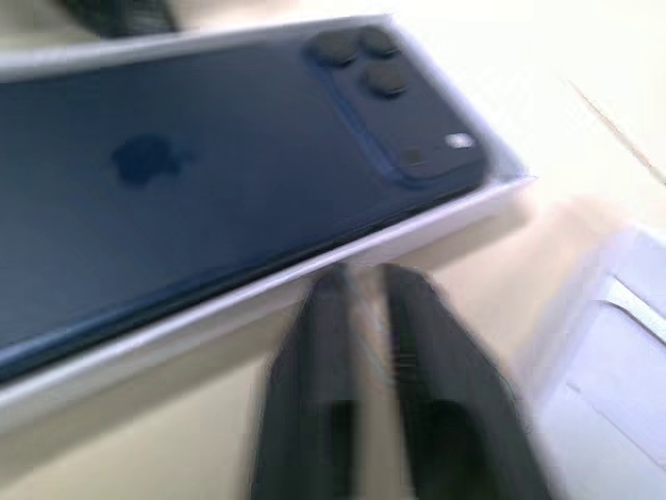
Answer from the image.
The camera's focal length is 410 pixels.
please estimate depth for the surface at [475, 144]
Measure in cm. 13.9 centimeters
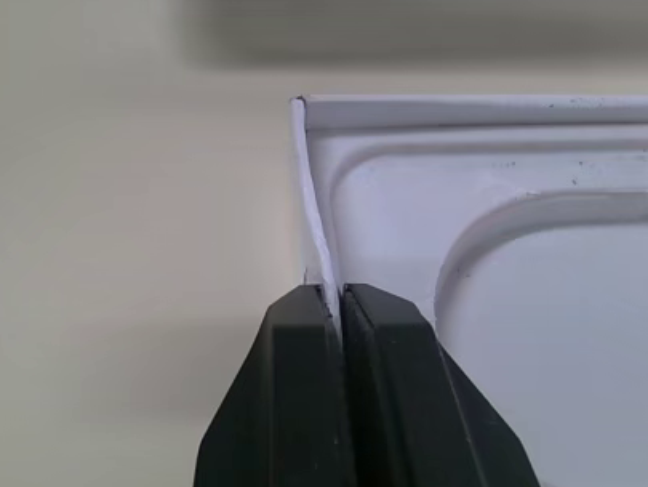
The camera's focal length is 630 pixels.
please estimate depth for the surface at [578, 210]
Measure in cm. 12.4 centimeters
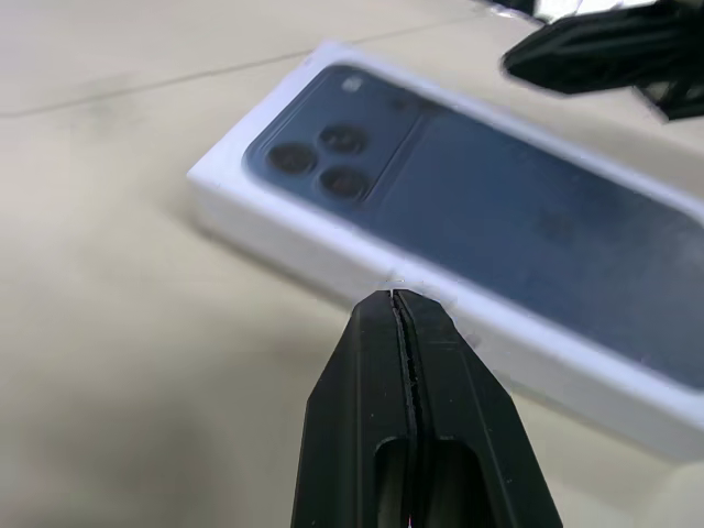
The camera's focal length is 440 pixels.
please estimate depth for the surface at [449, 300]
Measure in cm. 10.9 centimeters
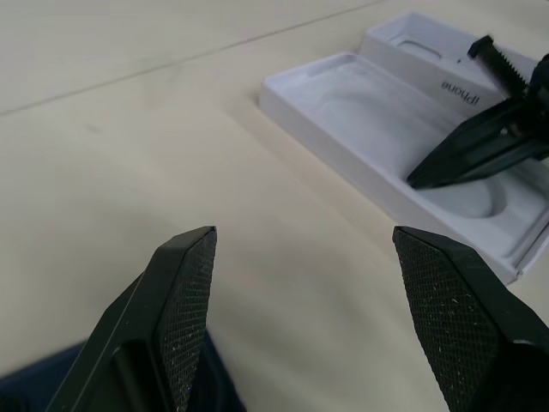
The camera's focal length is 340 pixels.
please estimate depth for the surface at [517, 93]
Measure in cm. 18.1 centimeters
